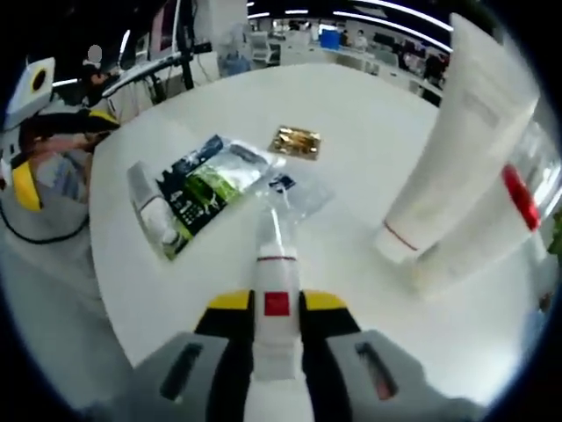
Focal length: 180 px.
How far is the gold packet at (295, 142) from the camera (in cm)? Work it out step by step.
Actual span: about 6.5 cm
Edge pixels: (273, 138), (320, 147)
Span in the image = sqrt((320 - 273)^2 + (147 - 138)^2) = 48 px
Depth = focal length * actual span / span in the image = 180 * 6.5 / 48 = 24.4 cm
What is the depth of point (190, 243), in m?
0.149
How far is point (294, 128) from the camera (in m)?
0.259
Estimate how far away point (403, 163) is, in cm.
22.5
